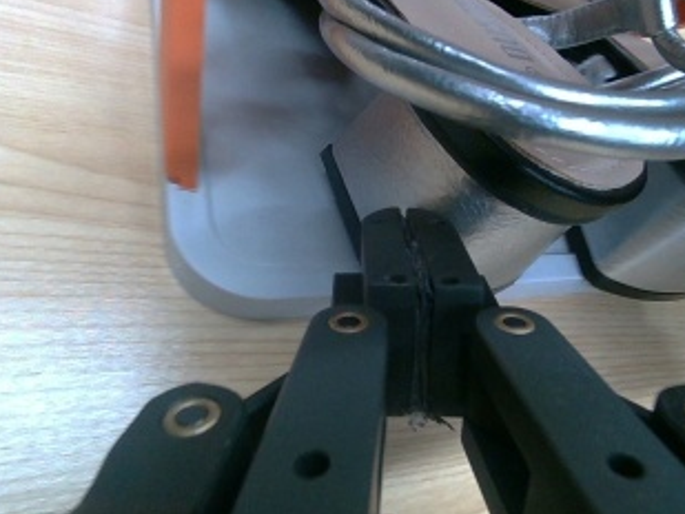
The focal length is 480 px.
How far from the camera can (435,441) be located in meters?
0.121

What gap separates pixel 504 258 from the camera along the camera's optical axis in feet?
0.335

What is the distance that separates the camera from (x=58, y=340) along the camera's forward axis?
0.339 feet

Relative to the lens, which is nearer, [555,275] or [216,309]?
[216,309]

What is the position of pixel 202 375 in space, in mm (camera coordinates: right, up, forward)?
(-31, -27, 110)

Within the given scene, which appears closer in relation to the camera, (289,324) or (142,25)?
(289,324)

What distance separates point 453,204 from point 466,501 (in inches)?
2.96

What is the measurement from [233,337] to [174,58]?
0.207 feet

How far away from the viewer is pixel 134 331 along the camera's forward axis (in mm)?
109

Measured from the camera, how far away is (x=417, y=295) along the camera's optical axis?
0.082 metres

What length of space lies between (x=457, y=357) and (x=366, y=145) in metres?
0.052

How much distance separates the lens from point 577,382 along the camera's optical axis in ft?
0.195

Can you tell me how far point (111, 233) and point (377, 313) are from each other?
0.246 ft

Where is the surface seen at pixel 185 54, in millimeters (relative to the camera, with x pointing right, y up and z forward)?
(-33, 43, 103)

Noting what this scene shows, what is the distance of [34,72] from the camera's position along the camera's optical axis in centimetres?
13.1

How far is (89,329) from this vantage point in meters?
0.106

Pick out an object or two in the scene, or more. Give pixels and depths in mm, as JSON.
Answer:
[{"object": "grey base tray", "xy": [238, 213], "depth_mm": 120}]

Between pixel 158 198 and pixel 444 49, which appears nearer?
pixel 444 49
